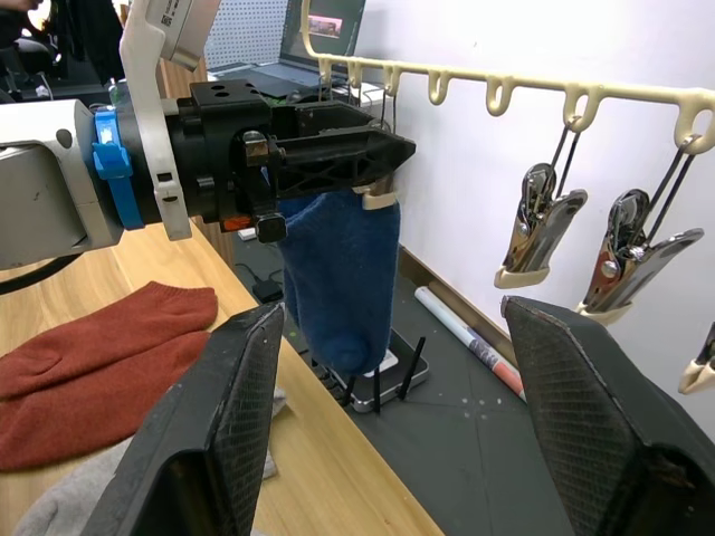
Along the camera's viewing axis, the spot at (171, 128) is 178 millimeters out.
In this image, the depth of the spot at (609, 391) is roughly 65 millimeters.
Judging by eye, the spot at (263, 446) is 84 millimeters from the camera.
The spot at (387, 255) lies at roughly 306 millimeters from the camera.
The photo places the spot at (346, 248) at a depth of 296 millimeters.
